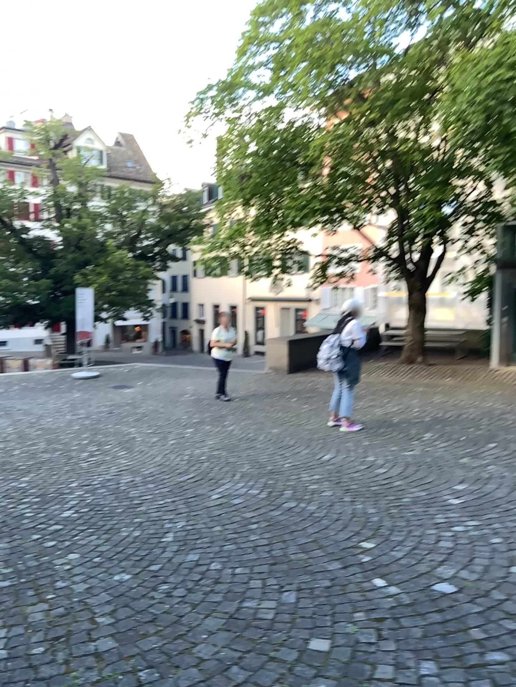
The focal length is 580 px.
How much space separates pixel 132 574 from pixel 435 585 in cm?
151

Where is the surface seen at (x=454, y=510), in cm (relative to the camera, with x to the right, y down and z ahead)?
(126, 111, 368)

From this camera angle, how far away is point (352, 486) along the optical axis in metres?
4.35

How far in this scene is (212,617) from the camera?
252cm

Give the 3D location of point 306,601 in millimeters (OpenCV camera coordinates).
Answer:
(225, 1207, 2617)

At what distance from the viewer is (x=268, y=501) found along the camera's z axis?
4078 millimetres

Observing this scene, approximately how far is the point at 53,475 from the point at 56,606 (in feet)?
7.96

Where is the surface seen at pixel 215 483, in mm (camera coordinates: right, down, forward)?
(-335, 1179, 4609)

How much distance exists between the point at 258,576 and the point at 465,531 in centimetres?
128

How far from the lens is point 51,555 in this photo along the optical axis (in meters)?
3.29

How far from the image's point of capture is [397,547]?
3.15 metres

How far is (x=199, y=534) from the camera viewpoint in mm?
3516

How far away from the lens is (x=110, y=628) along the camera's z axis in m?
2.47

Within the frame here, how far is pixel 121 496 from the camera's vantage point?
14.2ft

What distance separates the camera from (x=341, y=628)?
7.82ft
